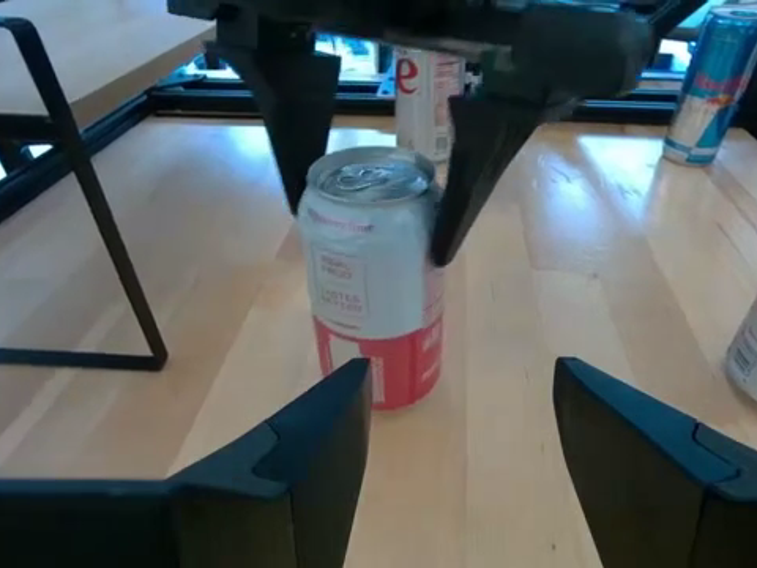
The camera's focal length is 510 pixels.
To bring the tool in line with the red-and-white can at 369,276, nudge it left.
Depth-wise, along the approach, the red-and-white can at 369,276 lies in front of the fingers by 9.4 cm.
